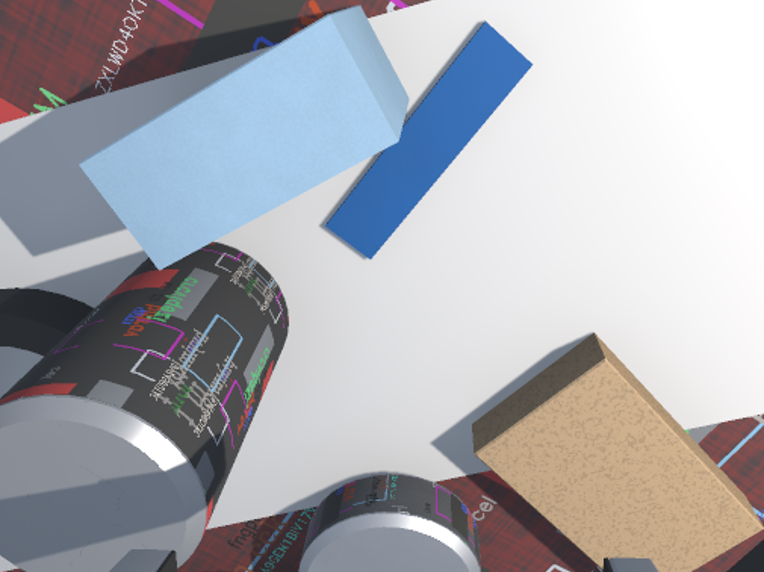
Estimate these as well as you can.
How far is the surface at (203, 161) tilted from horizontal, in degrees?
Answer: 0 degrees.
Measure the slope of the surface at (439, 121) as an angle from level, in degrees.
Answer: 0 degrees.
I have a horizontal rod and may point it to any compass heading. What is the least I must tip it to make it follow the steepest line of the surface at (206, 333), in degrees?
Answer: 90 degrees.
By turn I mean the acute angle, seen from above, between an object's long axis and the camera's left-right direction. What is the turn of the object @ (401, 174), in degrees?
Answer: 53 degrees.
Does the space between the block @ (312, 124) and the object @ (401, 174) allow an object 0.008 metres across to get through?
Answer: No.
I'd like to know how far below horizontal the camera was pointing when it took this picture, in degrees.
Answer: 66 degrees.
